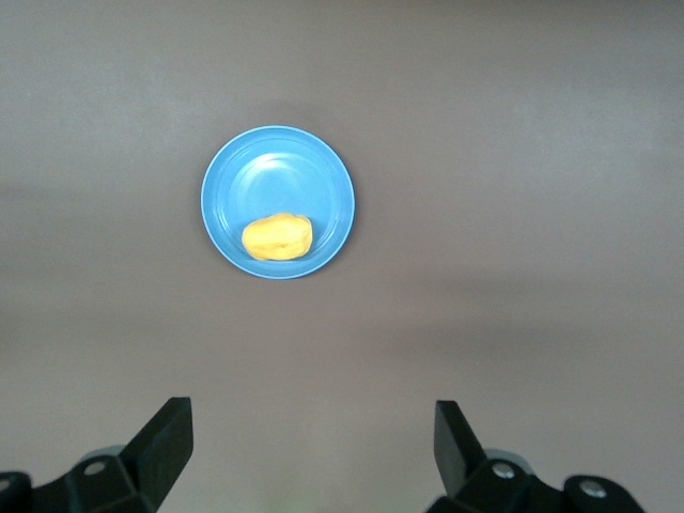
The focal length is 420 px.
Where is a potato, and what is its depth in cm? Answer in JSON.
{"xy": [277, 237], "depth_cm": 51.7}
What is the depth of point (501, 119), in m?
0.551
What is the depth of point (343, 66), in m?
0.532
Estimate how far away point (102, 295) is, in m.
0.572
